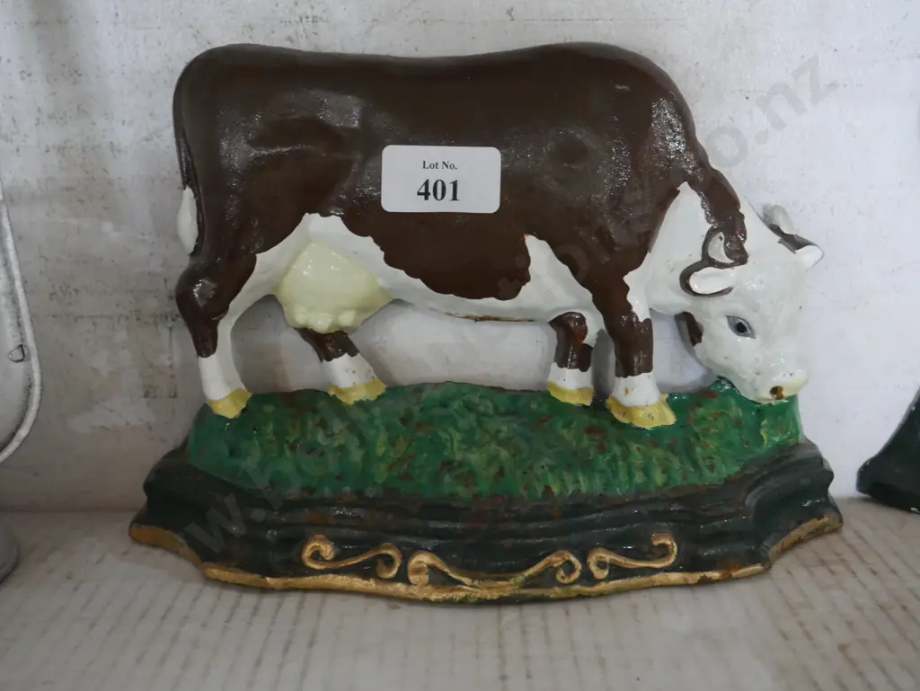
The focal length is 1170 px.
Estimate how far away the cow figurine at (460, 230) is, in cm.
39.5
